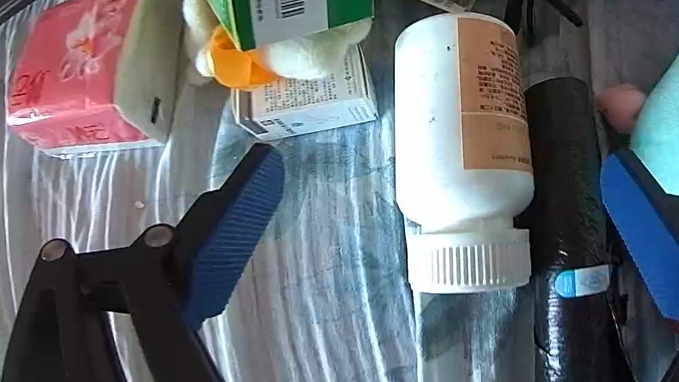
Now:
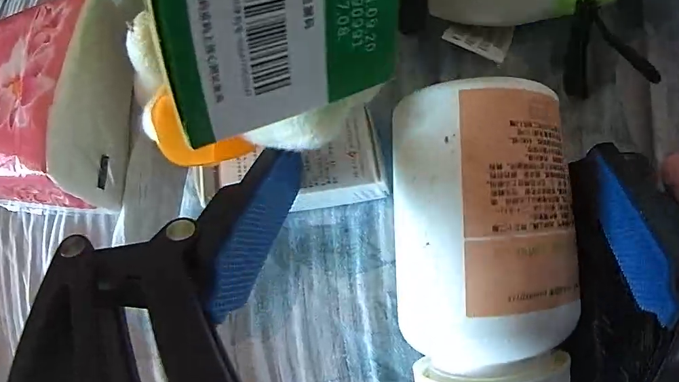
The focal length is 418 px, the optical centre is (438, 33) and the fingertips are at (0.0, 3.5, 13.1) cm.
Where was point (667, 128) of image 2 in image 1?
[604, 68]
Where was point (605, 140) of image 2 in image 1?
[550, 76]
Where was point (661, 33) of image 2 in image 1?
out of view
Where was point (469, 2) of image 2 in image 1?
out of view
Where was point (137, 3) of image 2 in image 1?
out of view
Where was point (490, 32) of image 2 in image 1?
out of view
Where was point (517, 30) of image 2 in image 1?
out of view
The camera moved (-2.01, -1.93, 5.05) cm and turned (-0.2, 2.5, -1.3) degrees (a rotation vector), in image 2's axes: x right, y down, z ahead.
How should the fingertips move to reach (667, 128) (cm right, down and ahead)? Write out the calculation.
Same point in image 1: (604, 68)
Lens distortion: too large to triangulate
Estimated depth ≈ 14.8 cm
Right of the camera ≈ 9.3 cm
Down from the camera ≈ 3.8 cm
From the fingertips = (right, down, depth) - fingertips = (9.3, 3.8, 14.8) - (0.0, 3.5, 13.1) = (9.3, 0.3, 1.7) cm
Between the fingers? no
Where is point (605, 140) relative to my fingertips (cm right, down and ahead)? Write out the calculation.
Same point in image 1: (550, 76)
Lens distortion: too large to triangulate
Estimated depth ≈ 14.8 cm
Right of the camera ≈ 6.4 cm
Down from the camera ≈ 4.1 cm
From the fingertips = (right, down, depth) - fingertips = (6.4, 4.1, 14.8) - (0.0, 3.5, 13.1) = (6.4, 0.6, 1.7) cm
Between the fingers? no
